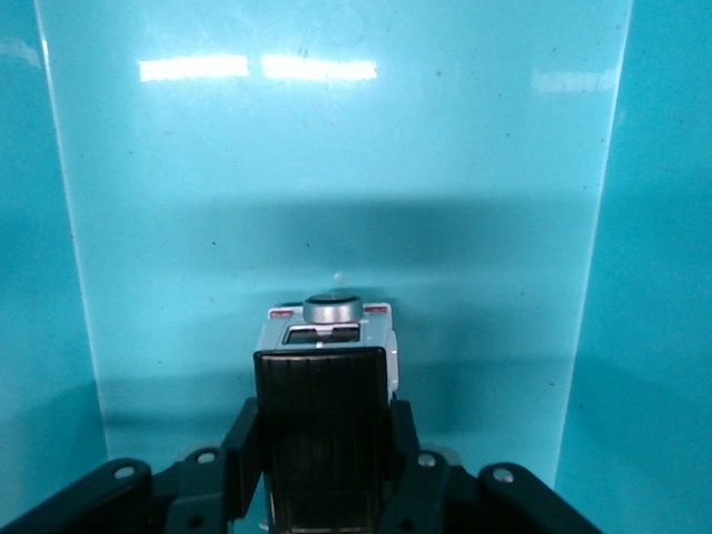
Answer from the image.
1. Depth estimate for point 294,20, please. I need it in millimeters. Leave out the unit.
160
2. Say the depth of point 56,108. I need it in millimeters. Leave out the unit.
161
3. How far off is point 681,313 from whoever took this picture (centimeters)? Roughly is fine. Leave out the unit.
15
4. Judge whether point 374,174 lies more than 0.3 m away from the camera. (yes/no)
no
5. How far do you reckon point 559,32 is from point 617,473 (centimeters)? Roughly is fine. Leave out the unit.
18
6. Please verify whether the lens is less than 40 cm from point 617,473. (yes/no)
yes
